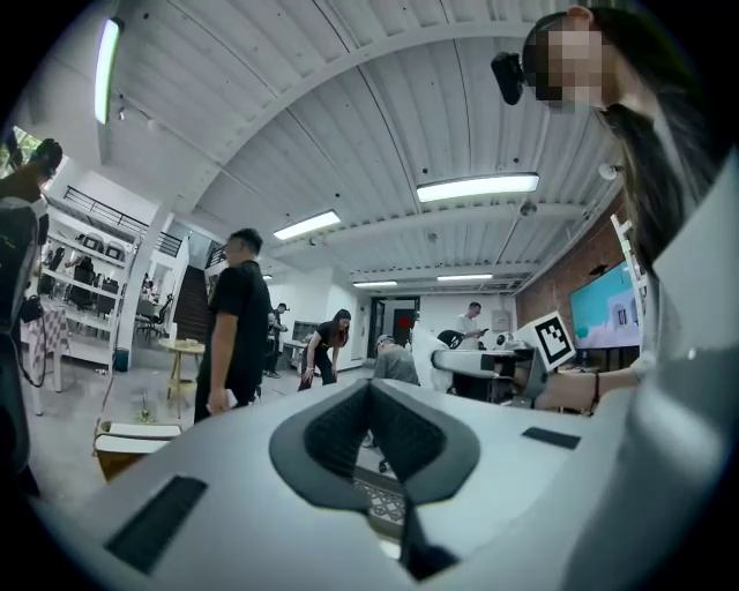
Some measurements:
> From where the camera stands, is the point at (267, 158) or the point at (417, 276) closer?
The point at (267, 158)
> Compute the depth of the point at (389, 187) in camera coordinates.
1.98 m
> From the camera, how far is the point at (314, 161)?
1.64 m
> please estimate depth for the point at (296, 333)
4.16 m
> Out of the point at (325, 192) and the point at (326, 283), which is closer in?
The point at (325, 192)
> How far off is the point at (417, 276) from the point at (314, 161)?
3.31 m
